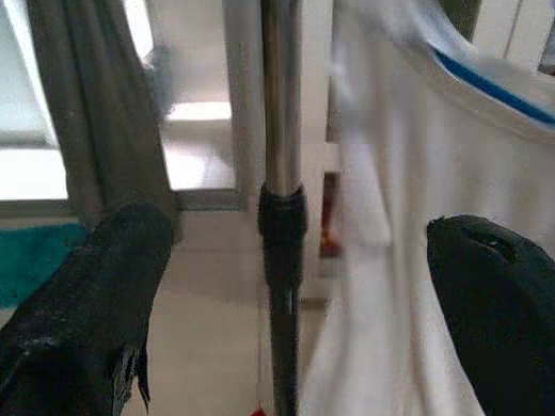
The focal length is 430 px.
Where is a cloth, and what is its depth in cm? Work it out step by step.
Position in the image: (89, 62)
Opposite edges: (44, 93), (142, 70)
Apparent span = sqrt((142 - 44)^2 + (93 - 70)^2) = 101 px
Real span: about 22.5 cm
Depth = focal length * real span / apparent span = 430 * 22.5 / 101 = 95.8 cm
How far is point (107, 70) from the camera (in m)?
0.940
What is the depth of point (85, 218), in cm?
120.5
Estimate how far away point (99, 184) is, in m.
1.091
